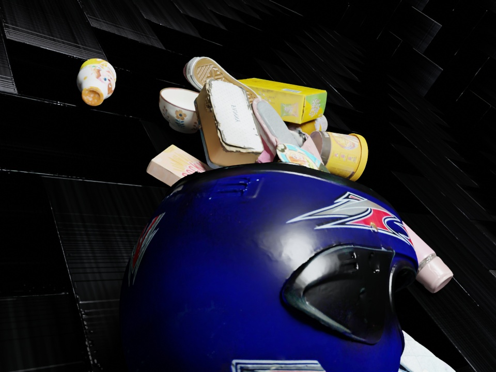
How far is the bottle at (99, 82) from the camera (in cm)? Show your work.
Opposite edges: (96, 58), (96, 106)
Physical size ~ 8.4 cm
Apparent size = 106 - 58 = 48 px
Focal length ~ 470 px
Distance from the camera = focal length * physical size / apparent size = 470 * 8.4 / 48 = 82.2 cm
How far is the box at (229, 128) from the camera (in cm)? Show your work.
Opposite edges: (219, 80), (236, 165)
Physical size ~ 15.3 cm
Apparent size = sqrt((236 - 219)**2 + (165 - 80)**2) = 87 px
Distance from the camera = focal length * physical size / apparent size = 470 * 15.3 / 87 = 82.7 cm
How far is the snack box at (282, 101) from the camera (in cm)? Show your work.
Opposite edges: (239, 80), (326, 97)
Physical size ~ 21.8 cm
Apparent size = sqrt((326 - 239)**2 + (97 - 80)**2) = 89 px
Distance from the camera = focal length * physical size / apparent size = 470 * 21.8 / 89 = 115.1 cm
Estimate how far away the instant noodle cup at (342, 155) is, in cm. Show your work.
Opposite edges: (314, 144), (367, 144)
Physical size ~ 12.3 cm
Apparent size = 367 - 314 = 53 px
Distance from the camera = focal length * physical size / apparent size = 470 * 12.3 / 53 = 109.1 cm
